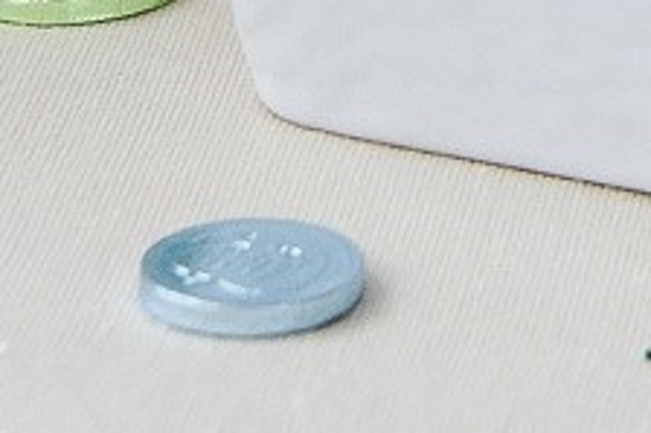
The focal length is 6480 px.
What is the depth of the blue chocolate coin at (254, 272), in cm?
94.3
